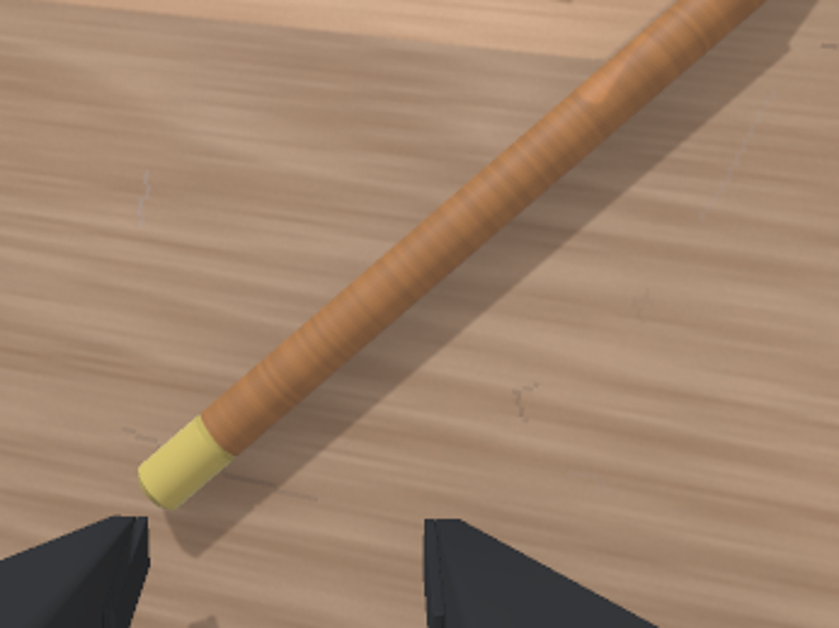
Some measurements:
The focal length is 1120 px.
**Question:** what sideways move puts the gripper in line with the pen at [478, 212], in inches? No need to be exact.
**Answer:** right: 1 in

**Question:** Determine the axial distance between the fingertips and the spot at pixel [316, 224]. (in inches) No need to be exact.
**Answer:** 1 in

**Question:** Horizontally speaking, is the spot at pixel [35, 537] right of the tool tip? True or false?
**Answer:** false

